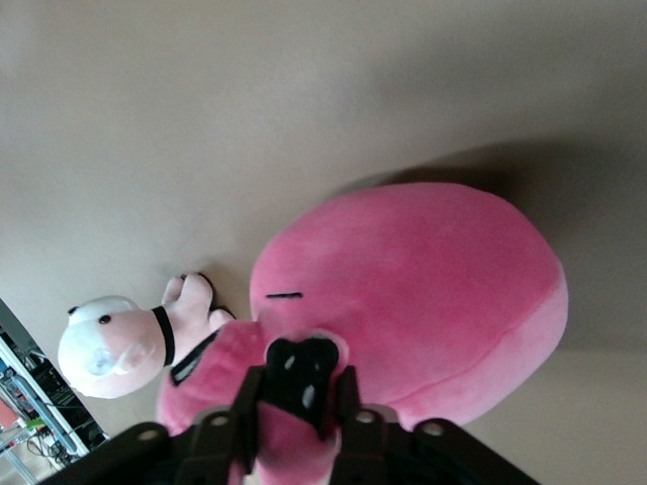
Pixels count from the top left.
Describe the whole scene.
A large pink plush and a smaller pale pink and white plush with a black collar lie on a plain beige surface. The black fingers of a gripper reach in from the bottom of the picture, in front of the larger plush. Some metal framing and cables show in the lower left corner.

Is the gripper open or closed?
The gripper is partly open, with its black fingers spread apart around part of a pink plush.

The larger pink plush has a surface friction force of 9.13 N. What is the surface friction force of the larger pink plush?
9.13 N

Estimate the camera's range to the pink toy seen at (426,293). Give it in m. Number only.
0.172

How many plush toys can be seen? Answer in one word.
Two

